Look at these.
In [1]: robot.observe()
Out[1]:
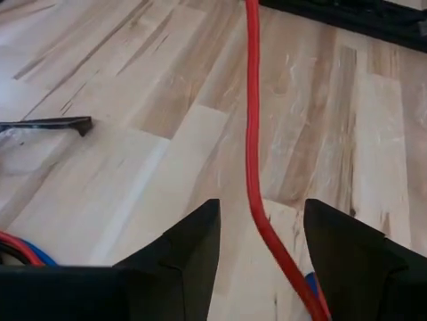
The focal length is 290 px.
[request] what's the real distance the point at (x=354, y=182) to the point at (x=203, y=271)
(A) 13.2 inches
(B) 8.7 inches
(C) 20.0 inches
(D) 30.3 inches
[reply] B
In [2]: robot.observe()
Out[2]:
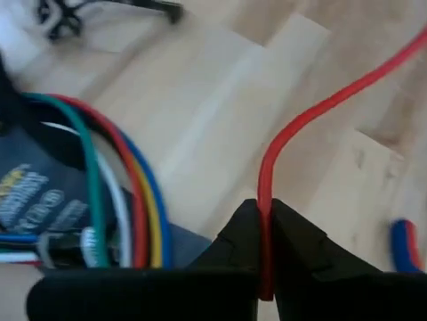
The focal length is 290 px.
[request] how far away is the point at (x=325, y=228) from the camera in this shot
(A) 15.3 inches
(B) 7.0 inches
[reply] B
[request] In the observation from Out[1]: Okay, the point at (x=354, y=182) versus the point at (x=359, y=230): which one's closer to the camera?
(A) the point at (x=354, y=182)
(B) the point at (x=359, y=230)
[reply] B
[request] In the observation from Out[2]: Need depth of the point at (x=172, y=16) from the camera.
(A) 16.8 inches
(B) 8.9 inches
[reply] B
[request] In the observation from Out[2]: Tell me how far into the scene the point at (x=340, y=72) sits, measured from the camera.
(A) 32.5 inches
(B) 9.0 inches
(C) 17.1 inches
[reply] B
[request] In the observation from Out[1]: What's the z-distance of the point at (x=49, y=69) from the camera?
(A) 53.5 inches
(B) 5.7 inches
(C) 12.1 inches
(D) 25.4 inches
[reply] C
